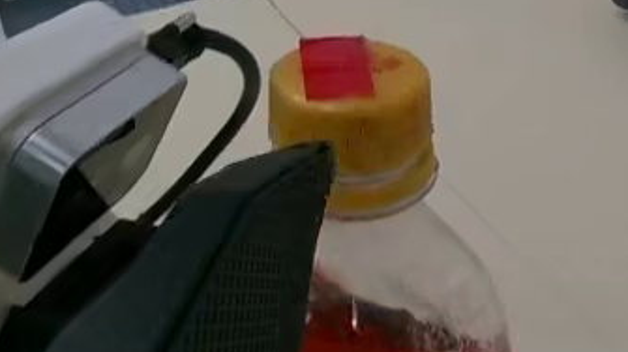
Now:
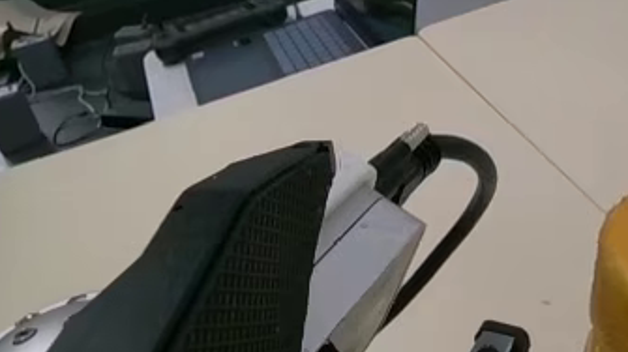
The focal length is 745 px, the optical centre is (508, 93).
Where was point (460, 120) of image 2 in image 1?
hidden
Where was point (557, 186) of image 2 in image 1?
hidden
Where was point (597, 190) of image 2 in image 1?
hidden
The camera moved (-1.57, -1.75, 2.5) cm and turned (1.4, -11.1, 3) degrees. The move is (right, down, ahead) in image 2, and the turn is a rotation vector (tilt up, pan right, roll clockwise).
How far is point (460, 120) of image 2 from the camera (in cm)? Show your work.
In image 1: hidden, so can't triangulate
Depth by eye ~ 55.6 cm
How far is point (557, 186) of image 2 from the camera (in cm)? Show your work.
In image 1: hidden, so can't triangulate
Depth by eye ~ 47.3 cm
